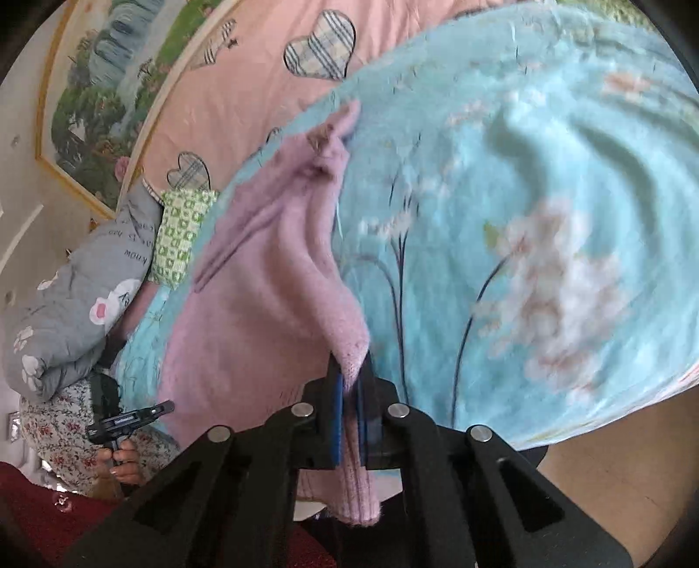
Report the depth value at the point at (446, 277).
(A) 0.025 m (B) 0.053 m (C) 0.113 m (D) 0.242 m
C
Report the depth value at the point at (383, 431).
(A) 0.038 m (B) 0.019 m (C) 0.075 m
C
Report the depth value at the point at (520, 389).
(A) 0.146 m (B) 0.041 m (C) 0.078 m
C
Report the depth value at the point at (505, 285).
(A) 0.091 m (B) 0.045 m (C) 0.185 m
A
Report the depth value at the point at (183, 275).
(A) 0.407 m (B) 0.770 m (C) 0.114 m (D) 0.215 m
B
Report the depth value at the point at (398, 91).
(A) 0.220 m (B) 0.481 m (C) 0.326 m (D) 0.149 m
C
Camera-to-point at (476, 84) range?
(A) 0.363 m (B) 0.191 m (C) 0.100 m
B
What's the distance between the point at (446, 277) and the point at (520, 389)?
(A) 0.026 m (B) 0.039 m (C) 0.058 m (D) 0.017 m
C
